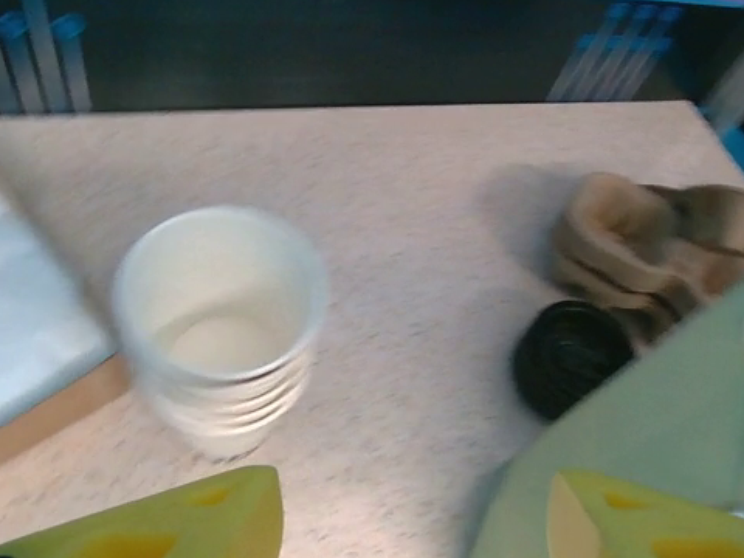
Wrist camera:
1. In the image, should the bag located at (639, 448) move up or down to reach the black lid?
Up
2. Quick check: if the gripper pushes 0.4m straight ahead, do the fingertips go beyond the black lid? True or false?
True
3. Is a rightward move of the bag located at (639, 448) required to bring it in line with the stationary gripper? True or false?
False
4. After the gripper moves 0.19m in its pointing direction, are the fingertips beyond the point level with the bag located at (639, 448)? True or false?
True
